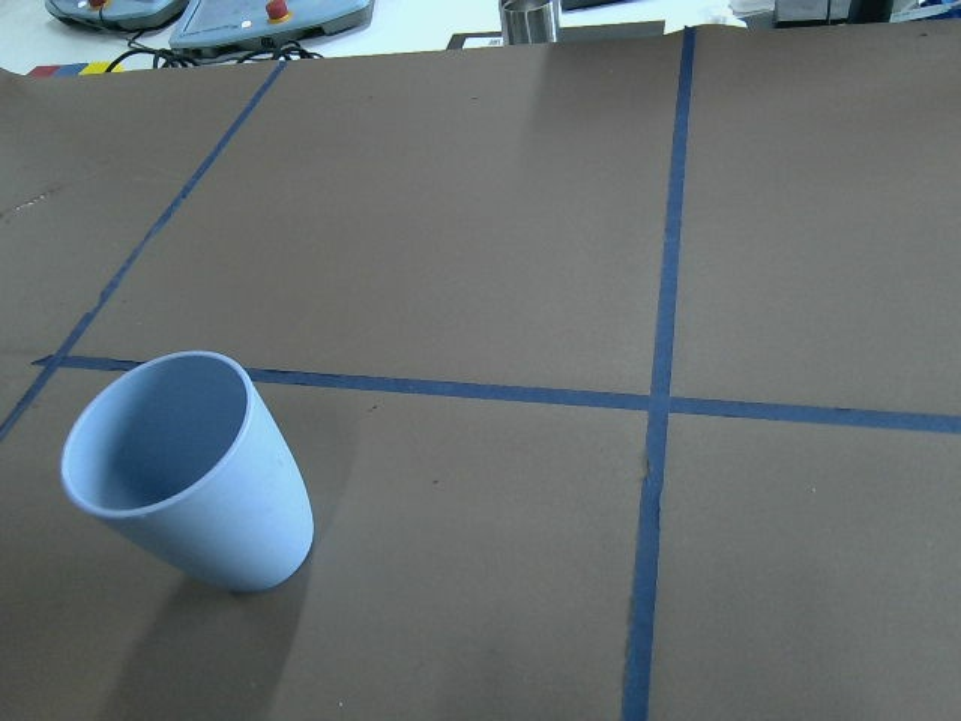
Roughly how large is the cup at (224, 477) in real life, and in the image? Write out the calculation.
True span ≈ 11.6 cm
Edges: (96, 397), (313, 533)
Span in the image = sqrt((313 - 96)^2 + (533 - 397)^2) = 256 px
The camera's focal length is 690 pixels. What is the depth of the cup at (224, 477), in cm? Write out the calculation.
Distance = focal length * true span / span in the image = 690 * 11.6 / 256 = 31.3 cm
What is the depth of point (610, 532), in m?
0.327
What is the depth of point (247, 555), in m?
0.300
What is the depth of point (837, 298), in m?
0.393
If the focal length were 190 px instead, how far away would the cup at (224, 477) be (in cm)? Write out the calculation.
Distance = focal length * true span / span in the image = 190 * 11.6 / 256 = 8.6 cm
